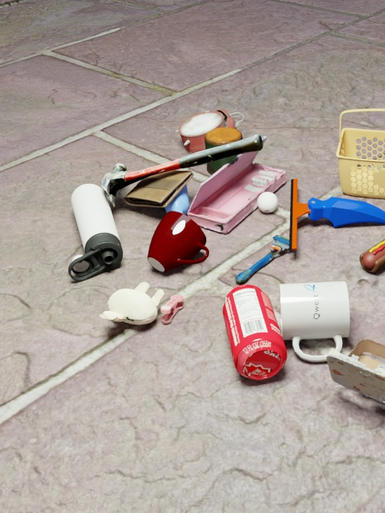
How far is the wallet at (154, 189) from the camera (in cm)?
127.3
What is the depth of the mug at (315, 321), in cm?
95.7
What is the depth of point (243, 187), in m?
1.23
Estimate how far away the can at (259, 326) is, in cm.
94.1
